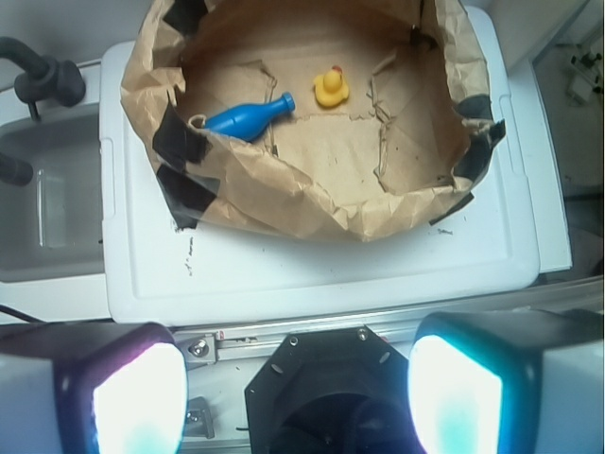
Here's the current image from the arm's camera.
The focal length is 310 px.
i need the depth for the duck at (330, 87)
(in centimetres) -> around 28.6 cm
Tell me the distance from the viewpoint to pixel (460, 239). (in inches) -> around 11.4 in
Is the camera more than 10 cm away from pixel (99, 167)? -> yes
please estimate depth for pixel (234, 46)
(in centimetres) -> around 30.2 cm
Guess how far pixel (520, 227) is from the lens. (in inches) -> around 11.4 in
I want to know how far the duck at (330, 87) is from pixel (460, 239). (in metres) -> around 0.188 m
